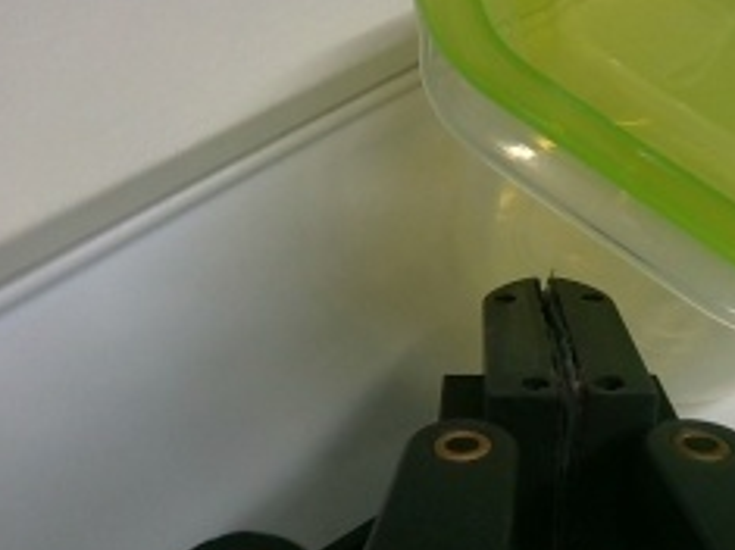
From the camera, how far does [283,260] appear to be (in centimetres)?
13.4

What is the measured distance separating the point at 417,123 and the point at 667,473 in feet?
0.355

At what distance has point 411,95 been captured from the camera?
0.160 m

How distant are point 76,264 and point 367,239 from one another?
0.052 m

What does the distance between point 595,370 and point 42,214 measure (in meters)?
0.094

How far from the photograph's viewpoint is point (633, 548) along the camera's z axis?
0.072 meters

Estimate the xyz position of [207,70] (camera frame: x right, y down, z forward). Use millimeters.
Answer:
(-30, -40, 141)

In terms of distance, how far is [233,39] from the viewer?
146 mm

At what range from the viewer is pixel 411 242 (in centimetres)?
13.6

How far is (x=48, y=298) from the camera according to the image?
0.418 ft

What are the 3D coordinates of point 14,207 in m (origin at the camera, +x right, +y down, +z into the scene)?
(-0.057, -0.011, 0.122)

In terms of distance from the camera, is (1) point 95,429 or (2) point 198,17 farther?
(2) point 198,17

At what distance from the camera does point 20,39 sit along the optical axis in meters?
0.143

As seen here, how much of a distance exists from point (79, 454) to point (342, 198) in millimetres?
67

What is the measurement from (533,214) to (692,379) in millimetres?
45

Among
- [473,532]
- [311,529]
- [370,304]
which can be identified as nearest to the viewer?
[473,532]

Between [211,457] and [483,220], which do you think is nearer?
[211,457]

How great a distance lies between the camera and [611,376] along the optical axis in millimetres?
77

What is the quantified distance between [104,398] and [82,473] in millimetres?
13

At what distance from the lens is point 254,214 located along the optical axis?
0.140m

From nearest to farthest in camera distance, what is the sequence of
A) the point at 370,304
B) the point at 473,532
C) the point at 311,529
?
the point at 473,532
the point at 311,529
the point at 370,304

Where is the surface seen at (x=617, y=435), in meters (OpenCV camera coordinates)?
(0.029, 0.019, 0.074)

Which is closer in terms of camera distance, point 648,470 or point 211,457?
point 648,470
